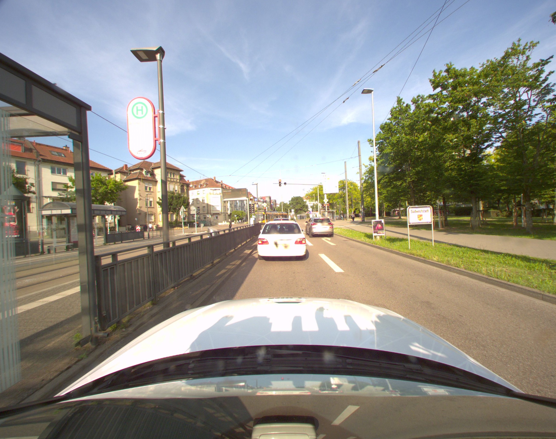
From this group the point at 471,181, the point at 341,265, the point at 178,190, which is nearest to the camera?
the point at 341,265

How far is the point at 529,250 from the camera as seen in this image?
22.1 feet

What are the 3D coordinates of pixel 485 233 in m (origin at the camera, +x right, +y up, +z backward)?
(10.94, -0.83, -11.16)

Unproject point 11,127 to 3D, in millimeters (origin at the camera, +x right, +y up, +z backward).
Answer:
(-2123, 701, -1633)

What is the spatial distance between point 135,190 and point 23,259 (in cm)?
5782

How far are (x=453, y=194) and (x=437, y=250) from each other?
8176 mm

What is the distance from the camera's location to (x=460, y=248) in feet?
24.6

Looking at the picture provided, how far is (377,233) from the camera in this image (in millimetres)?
11941

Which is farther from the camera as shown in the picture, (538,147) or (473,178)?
(473,178)

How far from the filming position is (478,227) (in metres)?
15.5

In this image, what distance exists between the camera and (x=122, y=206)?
50363 mm

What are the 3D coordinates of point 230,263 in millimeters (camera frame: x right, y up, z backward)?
(-1616, -1417, -6597)

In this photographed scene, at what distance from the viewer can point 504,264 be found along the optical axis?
537 centimetres

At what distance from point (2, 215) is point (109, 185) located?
134 ft

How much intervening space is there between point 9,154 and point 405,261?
8.50 meters

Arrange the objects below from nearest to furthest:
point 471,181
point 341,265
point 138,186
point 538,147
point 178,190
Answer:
point 341,265
point 538,147
point 471,181
point 138,186
point 178,190

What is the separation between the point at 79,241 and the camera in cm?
222

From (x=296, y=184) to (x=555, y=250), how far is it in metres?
20.0

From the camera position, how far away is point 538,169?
9.89 metres

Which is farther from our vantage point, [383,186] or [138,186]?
[138,186]

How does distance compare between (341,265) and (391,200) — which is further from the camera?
(391,200)

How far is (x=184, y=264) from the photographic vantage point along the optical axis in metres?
4.49

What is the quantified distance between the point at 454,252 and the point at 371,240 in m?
4.94
